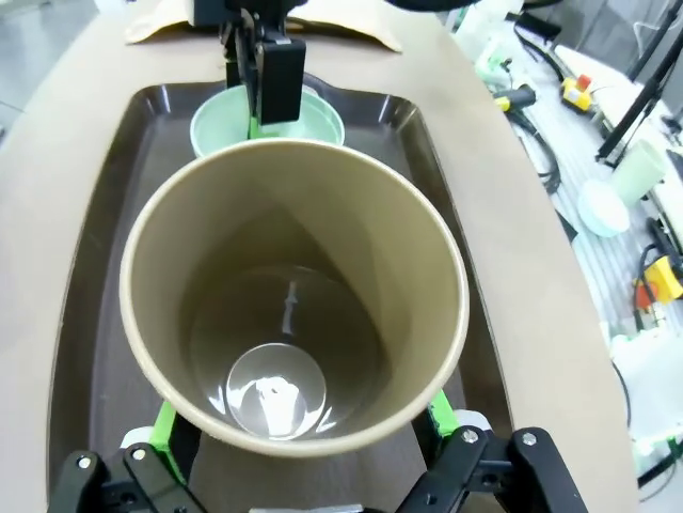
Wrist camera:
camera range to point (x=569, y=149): 712 mm
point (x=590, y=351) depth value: 290 mm
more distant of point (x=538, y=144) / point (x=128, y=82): Point (x=538, y=144)
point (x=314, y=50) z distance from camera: 448 mm
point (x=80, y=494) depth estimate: 72 mm
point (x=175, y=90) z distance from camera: 332 mm
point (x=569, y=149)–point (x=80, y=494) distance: 918 mm
